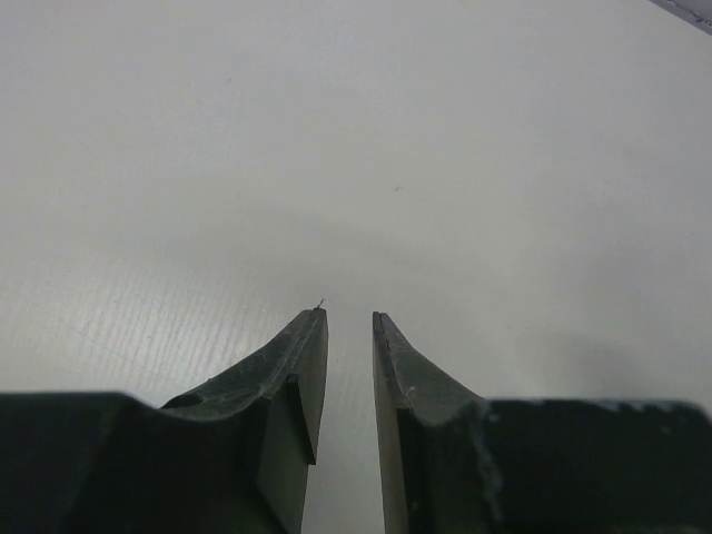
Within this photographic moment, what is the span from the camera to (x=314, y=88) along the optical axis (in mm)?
279

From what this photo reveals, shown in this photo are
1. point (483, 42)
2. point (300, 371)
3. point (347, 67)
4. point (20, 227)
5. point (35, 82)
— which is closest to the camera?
point (300, 371)

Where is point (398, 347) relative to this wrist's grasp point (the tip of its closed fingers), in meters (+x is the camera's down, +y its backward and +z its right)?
(0.003, 0.042, 0.014)

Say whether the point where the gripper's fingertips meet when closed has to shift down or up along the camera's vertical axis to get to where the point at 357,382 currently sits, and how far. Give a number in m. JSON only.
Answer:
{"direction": "down", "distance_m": 0.044}

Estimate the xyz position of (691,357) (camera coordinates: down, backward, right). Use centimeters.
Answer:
(6.4, -31.9, 24.5)

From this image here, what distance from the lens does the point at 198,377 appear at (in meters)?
0.211

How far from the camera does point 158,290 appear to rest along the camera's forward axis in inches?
8.50

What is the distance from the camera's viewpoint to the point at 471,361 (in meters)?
0.261

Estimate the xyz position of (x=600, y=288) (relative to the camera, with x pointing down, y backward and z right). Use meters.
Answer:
(0.012, -0.309, 0.171)

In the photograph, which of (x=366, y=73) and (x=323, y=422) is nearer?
(x=323, y=422)

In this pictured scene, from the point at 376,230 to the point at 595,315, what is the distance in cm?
16.8

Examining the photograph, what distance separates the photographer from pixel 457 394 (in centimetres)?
7.9

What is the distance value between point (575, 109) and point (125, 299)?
0.358 m

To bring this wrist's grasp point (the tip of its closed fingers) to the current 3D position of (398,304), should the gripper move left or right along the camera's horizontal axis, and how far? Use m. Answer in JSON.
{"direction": "right", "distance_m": 0.027}

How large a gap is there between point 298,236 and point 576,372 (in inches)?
7.85

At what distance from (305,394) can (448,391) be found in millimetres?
41

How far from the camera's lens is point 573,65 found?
372mm

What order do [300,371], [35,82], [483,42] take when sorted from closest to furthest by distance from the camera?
[300,371] < [35,82] < [483,42]

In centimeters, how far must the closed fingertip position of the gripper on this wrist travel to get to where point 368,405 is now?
10.1

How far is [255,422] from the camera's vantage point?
0.061 metres

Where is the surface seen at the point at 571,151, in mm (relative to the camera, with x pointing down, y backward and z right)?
(-94, -340, 165)

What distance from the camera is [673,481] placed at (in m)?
0.030

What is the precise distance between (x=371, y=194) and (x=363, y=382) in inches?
4.46

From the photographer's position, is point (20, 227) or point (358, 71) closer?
point (20, 227)

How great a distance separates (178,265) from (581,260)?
0.267 metres

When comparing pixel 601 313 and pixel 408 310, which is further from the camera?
pixel 601 313

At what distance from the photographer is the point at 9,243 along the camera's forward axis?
0.659ft
